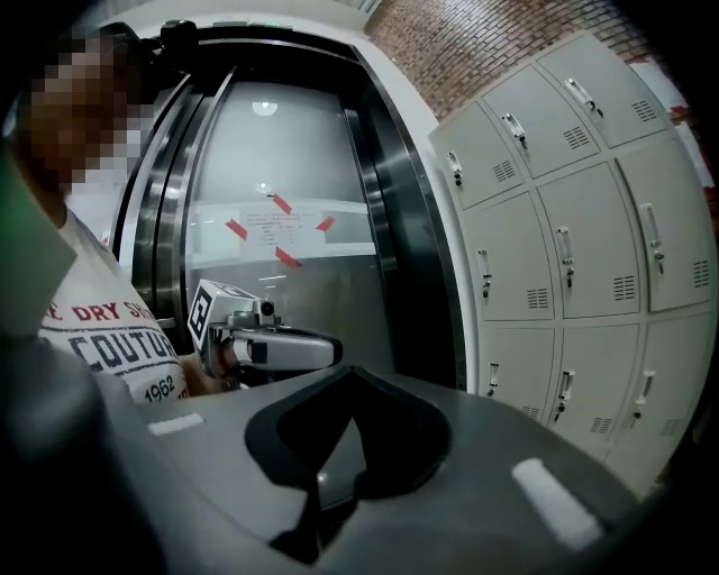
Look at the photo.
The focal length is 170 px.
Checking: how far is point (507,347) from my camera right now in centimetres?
49.9 cm

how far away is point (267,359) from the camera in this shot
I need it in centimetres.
12.7 cm

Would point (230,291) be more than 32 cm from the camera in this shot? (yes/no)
No

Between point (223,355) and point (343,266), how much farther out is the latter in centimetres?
48.8 cm

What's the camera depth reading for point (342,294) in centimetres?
61.6 cm

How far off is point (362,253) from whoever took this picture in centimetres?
67.8 cm

